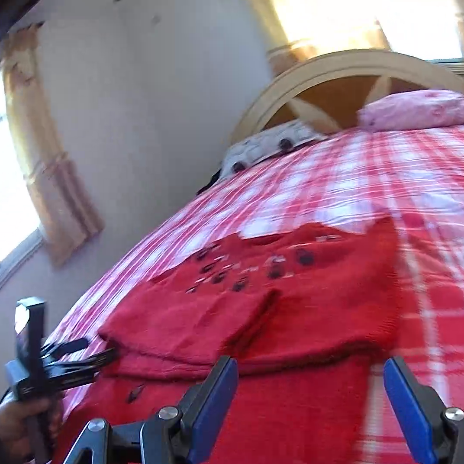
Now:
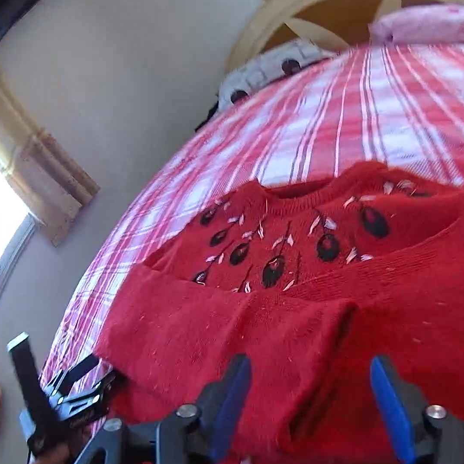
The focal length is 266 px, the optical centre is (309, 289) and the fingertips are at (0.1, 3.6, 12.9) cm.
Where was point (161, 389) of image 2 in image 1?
[148, 348]
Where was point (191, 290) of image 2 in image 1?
[183, 296]
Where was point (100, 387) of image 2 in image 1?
[94, 360]
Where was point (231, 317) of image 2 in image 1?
[206, 307]
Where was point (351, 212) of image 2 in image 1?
[292, 252]
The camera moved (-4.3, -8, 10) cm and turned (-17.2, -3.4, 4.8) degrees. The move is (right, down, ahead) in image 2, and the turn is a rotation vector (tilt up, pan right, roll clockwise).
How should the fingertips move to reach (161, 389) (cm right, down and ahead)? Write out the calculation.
Same point in image 1: (148, 348)
Lens distortion: noticeable, but triangulation still works here
Without the rotation = (148, 348) rotated by (17.2, 3.4, -4.8) degrees = (175, 278)
Disparity in y = 278 − 389 = -111 px
Pixels from centre = 278 − 289 = -11 px
Depth = (focal length × move down − pixels from centre × move ahead) ÷ disparity = (266 × (-8) − (-11) × 10) ÷ (-111) = (-2128 − (-110)) ÷ (-111) = -2018 ÷ (-111) = 18.2 cm
Right of the camera ≈ -12.1 cm
Down from the camera ≈ 8.2 cm
Offset = (right, down, depth) − fingertips = (-12.1, 8.2, 18.2) − (0.1, 3.6, 12.9) = (-12.2, 4.6, 5.3) cm
Is that point where the fingertips would close? no
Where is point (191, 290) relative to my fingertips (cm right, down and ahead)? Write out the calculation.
Same point in image 1: (183, 296)
Lens distortion: noticeable, but triangulation still works here
Without the rotation = (183, 296) rotated by (17.2, 3.4, -4.8) degrees = (196, 225)
Disparity in y = 225 − 290 = -65 px
Pixels from centre = 225 − 289 = -64 px
Depth = (focal length × move down − pixels from centre × move ahead) ÷ disparity = (266 × (-8) − (-64) × 10) ÷ (-65) = (-2128 − (-640)) ÷ (-65) = -1488 ÷ (-65) = 22.9 cm
Right of the camera ≈ -10.9 cm
Down from the camera ≈ 0.1 cm
Offset = (right, down, depth) − fingertips = (-10.9, 0.1, 22.9) − (0.1, 3.6, 12.9) = (-11.0, -3.5, 10.0) cm
Is that point where the fingertips would close? no
